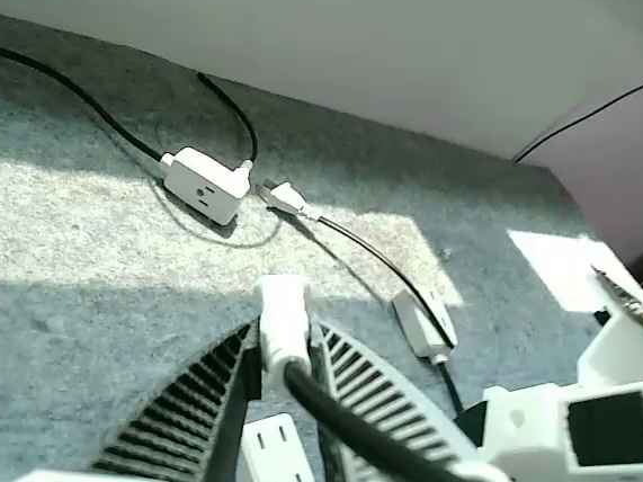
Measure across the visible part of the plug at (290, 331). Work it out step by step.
Real size ≈ 1.2 cm
Edges: (260, 332), (309, 331)
Size in pixels = √((309 - 260)² + (332 - 331)²) = 49 px
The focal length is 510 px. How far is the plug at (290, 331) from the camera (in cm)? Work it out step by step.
Distance = focal length × real size / size in pixels = 510 × 1.2 / 49 = 12.5 cm
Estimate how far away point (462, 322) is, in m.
0.39
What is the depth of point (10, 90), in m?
0.33
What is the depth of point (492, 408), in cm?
23.7
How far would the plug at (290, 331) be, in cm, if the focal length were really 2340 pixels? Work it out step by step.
Distance = focal length × real size / size in pixels = 2340 × 1.2 / 49 = 57.3 cm
